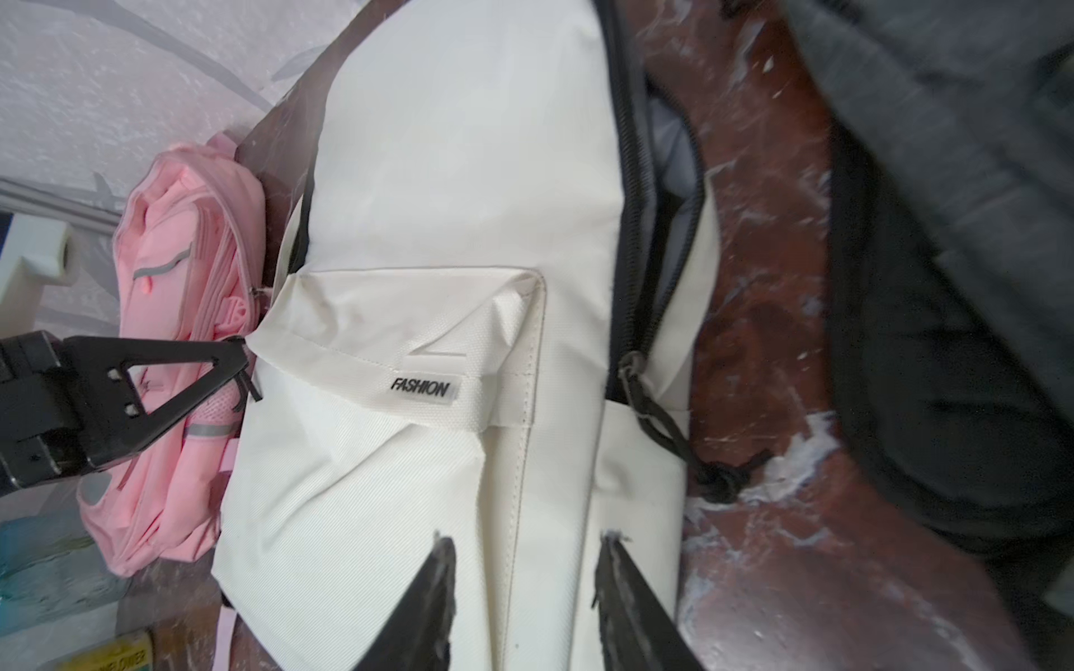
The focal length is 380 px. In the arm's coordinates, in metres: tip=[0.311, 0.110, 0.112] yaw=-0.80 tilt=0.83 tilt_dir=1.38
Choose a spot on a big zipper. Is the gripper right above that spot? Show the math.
Big zipper: at (625, 232)
Spot straight below the gripper: (606, 507)
Offset right in the picture ≈ 0.011 m
Offset up in the picture ≈ 0.103 m
Picture right, in the arm's axes = (cos(yaw), sin(yaw)) = (cos(-0.80), sin(-0.80)) = (0.697, -0.717)
Picture up, in the arm's axes = (-sin(yaw), cos(yaw)) = (0.717, 0.697)
Move = offset right × picture right + offset up × picture up = 0.011 × (0.697, -0.717) + 0.103 × (0.717, 0.697) = (0.082, 0.064) m
New position = tip + move = (0.311, 0.110) + (0.082, 0.064) = (0.393, 0.174) m
Distance to move = √(0.082² + 0.064²) = 0.104 m
Lined up (within 0.02 m)? 0.104 ≥ 0.02, so no
